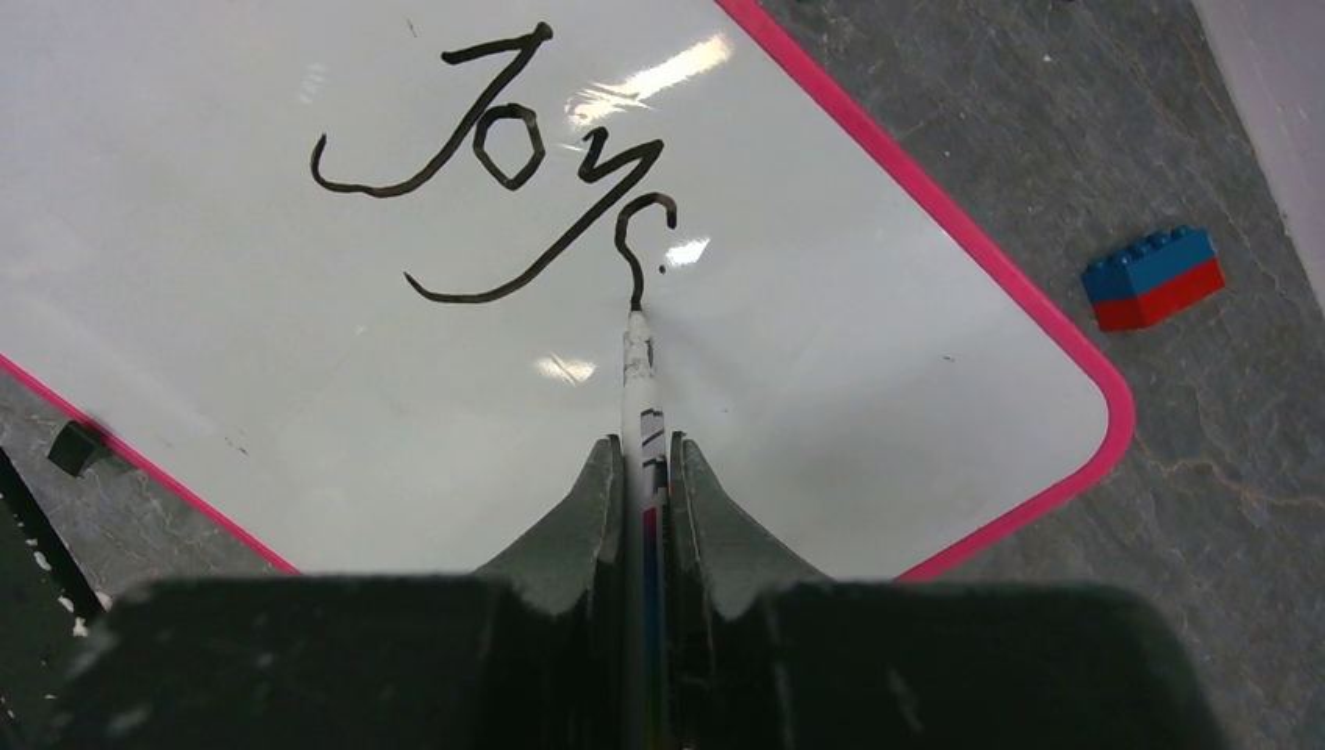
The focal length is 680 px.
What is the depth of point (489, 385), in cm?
21.5
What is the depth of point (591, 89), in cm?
16.7
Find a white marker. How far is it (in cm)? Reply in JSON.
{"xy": [638, 383], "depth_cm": 15.9}
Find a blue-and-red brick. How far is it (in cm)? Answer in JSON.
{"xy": [1155, 280], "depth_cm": 38.9}
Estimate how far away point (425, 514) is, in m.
0.248
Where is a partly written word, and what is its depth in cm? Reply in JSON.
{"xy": [502, 174], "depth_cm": 18.2}
